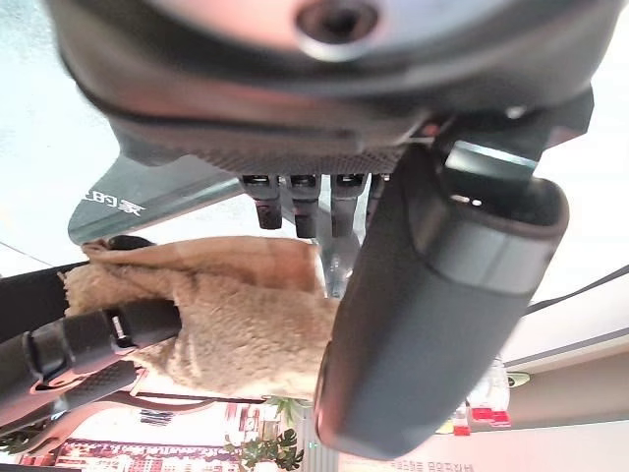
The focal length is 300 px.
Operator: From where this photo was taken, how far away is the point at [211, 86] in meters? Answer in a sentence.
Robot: From the viewpoint of this photo, the point at [211, 86] is 0.048 meters away.
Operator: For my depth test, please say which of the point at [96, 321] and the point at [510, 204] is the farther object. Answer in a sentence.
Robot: Of the point at [96, 321] and the point at [510, 204], the more distant from the viewpoint is the point at [96, 321].
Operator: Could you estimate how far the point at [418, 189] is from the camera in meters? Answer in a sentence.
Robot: The distance from the camera to the point at [418, 189] is 0.060 meters.
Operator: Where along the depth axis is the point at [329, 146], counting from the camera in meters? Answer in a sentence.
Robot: Seen from the camera, the point at [329, 146] lies at a depth of 0.062 meters.
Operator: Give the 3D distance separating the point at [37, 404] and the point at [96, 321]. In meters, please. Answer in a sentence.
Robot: Between the point at [37, 404] and the point at [96, 321], the distance is 0.054 meters.
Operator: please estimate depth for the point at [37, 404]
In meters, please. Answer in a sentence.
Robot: Relative to the camera, the point at [37, 404] sits at a depth of 0.149 meters.
